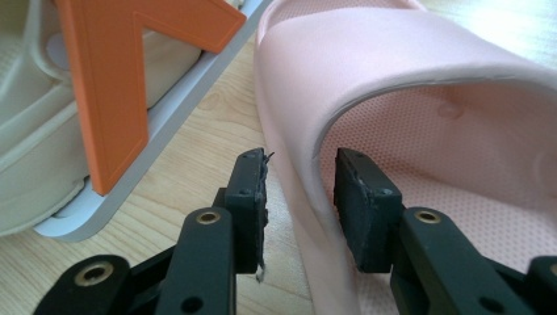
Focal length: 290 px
In this photo, of point (x=130, y=57) and point (x=184, y=139), the more distant one is point (x=184, y=139).
The vector from point (x=130, y=57) to point (x=279, y=187) has a length of 9.4cm.
Measured from the camera, point (x=95, y=217) is 14.6cm away.
Seen from the camera, point (x=279, y=187) lies at a depth of 15.0cm.
From point (x=459, y=16) to point (x=202, y=15) it is 16.2cm.
Of point (x=32, y=251) and point (x=459, y=16), the more remote from the camera is point (x=459, y=16).
The distance of point (x=32, y=251) from point (x=95, y=217) is about 4.4cm.
